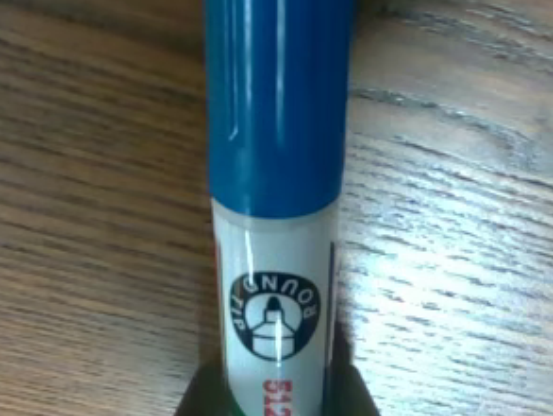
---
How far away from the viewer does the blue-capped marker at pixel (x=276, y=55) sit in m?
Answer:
Around 0.059 m.
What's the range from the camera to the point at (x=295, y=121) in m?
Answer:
Maybe 0.062 m.
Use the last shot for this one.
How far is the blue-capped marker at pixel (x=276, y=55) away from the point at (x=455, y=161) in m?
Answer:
Looks like 0.031 m.
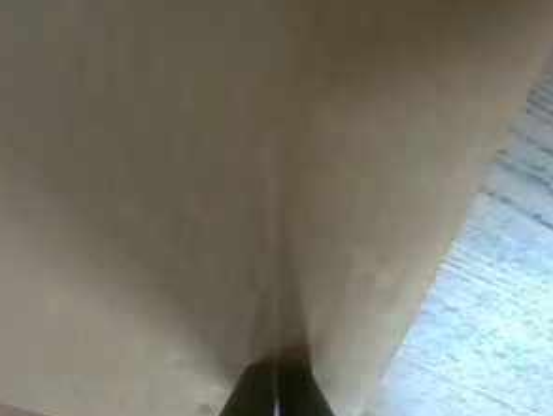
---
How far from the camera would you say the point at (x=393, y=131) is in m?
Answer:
0.175 m, roughly.
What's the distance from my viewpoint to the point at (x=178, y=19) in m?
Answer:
Looks like 0.163 m.
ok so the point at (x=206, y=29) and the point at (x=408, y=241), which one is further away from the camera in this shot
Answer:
It's the point at (x=408, y=241).
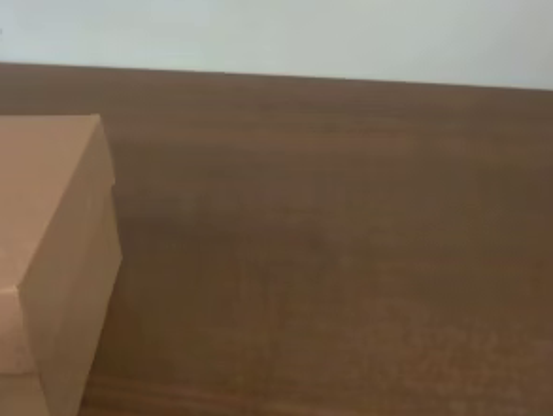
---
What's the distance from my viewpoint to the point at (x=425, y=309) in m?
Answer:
That's 0.350 m.
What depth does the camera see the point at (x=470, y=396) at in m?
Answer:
About 0.302 m.
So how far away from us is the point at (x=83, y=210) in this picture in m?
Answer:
It's roughly 0.294 m from the lens.
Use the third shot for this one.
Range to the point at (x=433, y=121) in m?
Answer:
Depth: 0.540 m.
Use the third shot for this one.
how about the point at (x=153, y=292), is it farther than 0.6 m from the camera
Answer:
nope
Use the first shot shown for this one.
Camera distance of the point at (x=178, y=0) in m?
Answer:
It's roughly 0.067 m from the lens.
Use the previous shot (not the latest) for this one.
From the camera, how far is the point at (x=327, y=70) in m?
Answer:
It's 0.167 m away.
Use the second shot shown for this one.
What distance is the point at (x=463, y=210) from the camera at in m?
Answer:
Maybe 0.190 m.
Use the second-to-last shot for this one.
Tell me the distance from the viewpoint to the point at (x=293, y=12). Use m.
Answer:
Maybe 0.159 m.
